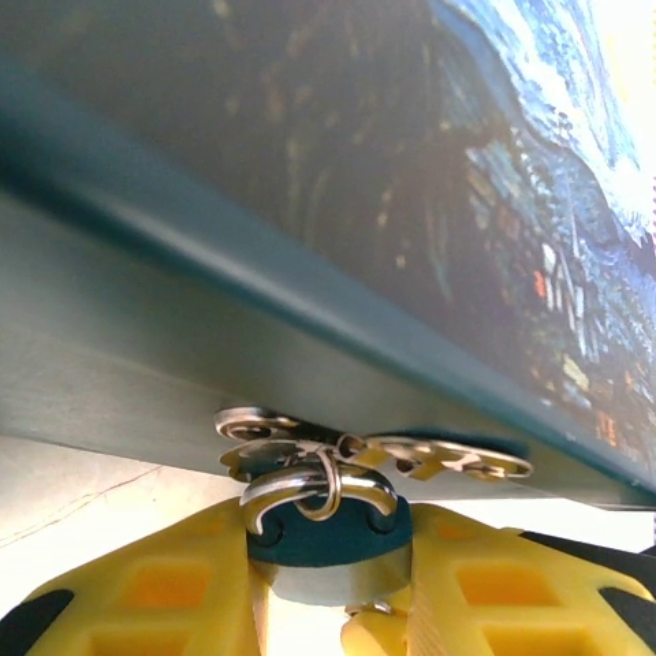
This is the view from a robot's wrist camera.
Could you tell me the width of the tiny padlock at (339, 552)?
Close to 2.4 cm.

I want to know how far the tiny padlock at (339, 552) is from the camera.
It's roughly 7.7 cm from the lens.

